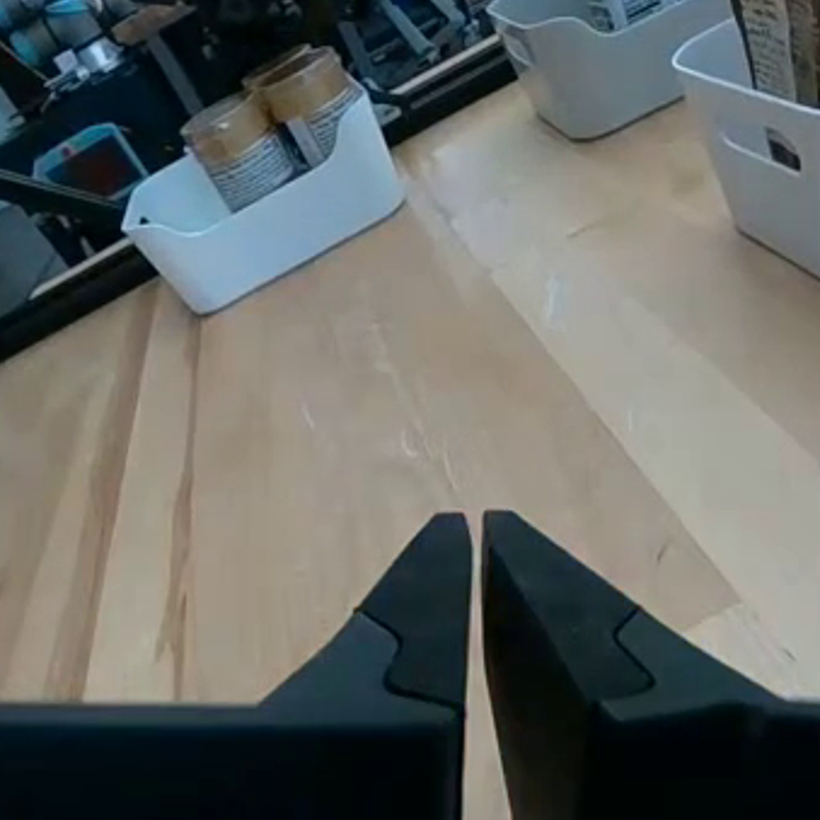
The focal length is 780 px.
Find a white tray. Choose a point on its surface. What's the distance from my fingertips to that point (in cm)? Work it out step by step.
Where the fingertips would meet: at (471, 539), depth ≈ 10.9 cm
White tray: at (216, 252), depth ≈ 55.4 cm
Ahead = object depth - fingertip depth = 55.4 - 10.9 = 44.5 cm
Right of the fingertips ≈ -13.7 cm
Down from the fingertips ≈ -12.7 cm
Distance = √(ahead² + right² + down²) = √(44.5² + (-13.7)² + (-12.7)²) = 48.3 cm
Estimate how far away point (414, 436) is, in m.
0.349
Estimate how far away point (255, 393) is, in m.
0.448
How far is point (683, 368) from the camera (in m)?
0.303
